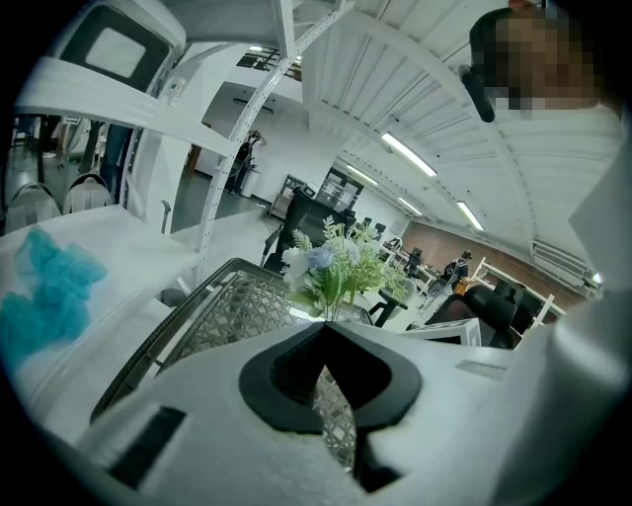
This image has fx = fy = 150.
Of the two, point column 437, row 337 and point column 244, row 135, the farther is point column 244, row 135.
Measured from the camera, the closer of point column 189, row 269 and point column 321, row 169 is point column 189, row 269.
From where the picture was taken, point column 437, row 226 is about 4.1 m away.
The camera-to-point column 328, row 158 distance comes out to 3.7 m.
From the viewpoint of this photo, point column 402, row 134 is 2.1 m away.
